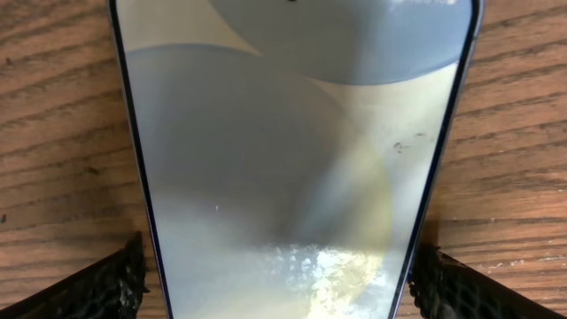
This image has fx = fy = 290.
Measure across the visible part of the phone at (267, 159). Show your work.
Real size ≈ 8.1 cm
Edges: (137, 159), (439, 159)
Size in pixels = 439 − 137 = 302 px
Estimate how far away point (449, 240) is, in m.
0.091
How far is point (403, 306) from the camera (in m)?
0.105
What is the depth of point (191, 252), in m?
0.088
